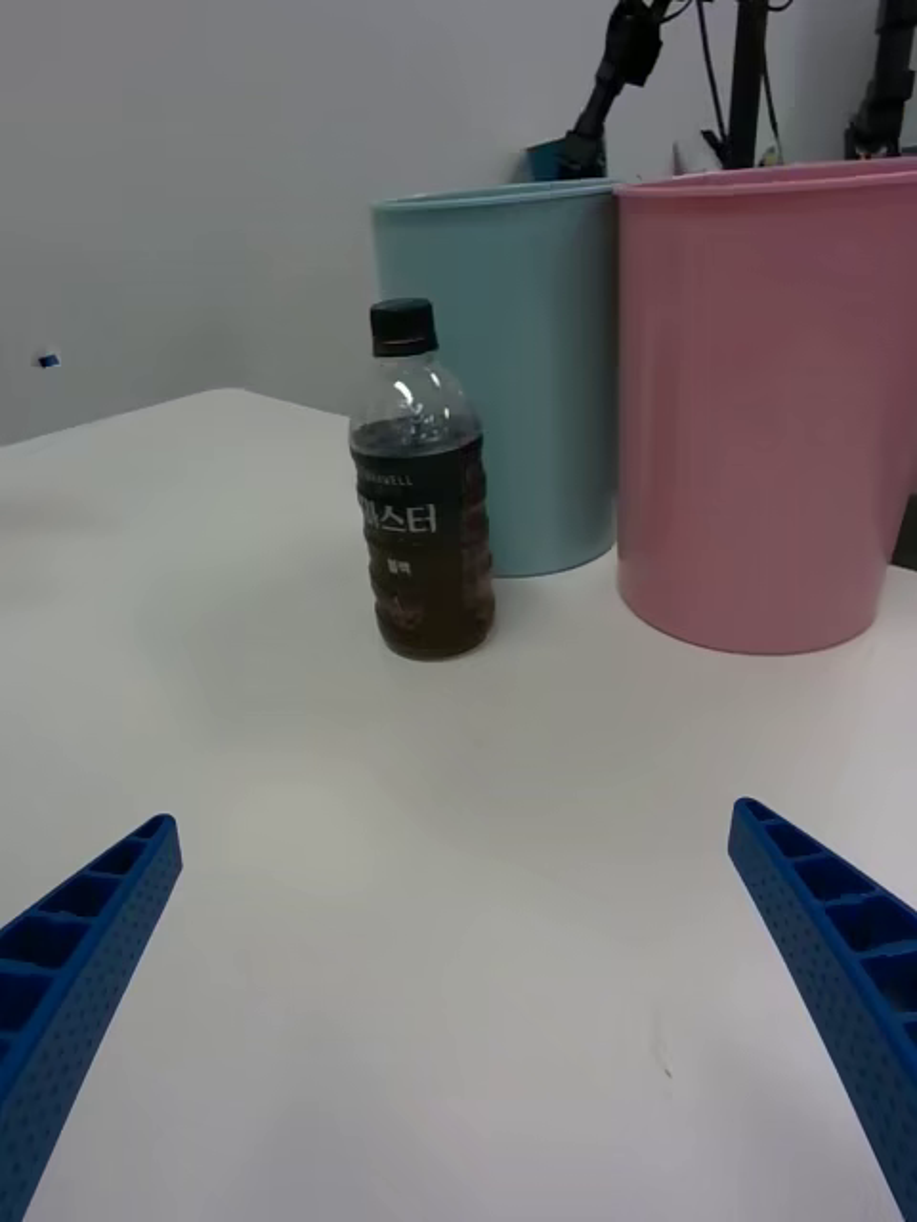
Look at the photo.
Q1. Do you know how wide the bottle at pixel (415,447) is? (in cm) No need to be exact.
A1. About 6 cm

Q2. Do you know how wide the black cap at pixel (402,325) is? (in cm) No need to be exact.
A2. About 3 cm

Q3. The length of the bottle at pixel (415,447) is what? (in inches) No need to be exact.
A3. About 7 in

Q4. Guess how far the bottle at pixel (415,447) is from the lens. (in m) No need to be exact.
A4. About 0.35 m

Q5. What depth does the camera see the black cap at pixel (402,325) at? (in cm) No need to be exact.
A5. About 34 cm

